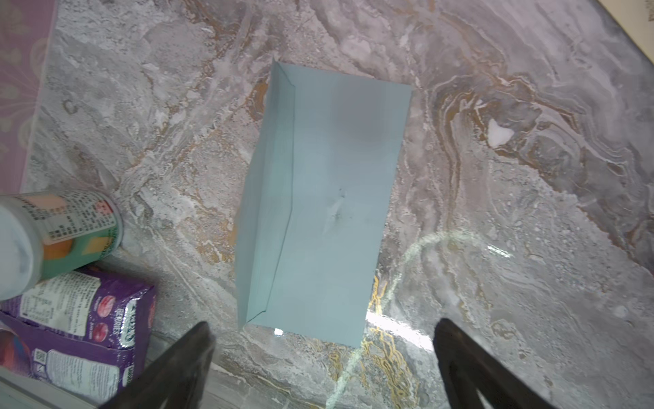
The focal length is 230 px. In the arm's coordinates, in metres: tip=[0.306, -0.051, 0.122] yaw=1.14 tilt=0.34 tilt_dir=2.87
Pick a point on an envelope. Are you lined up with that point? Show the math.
Envelope: at (321, 173)
Spot straight below the gripper: (331, 244)
Error right in the picture ~ -0.009 m
Error up in the picture ~ 0.058 m
Picture right, in the arm's axes = (cos(yaw), sin(yaw)) = (cos(1.14), sin(1.14)) = (0.418, 0.909)
Picture up, in the arm's axes = (-sin(yaw), cos(yaw)) = (-0.909, 0.418)
Move = error right * picture right + error up * picture up = -0.009 * (0.418, 0.909) + 0.058 * (-0.909, 0.418) = (-0.056, 0.016) m
Target = tip + move = (0.306, -0.051) + (-0.056, 0.016) = (0.250, -0.035) m
Distance to move = sqrt((-0.056)**2 + 0.016**2) = 0.058 m
Lined up (within 0.02 m)? 0.058 >= 0.02, so no
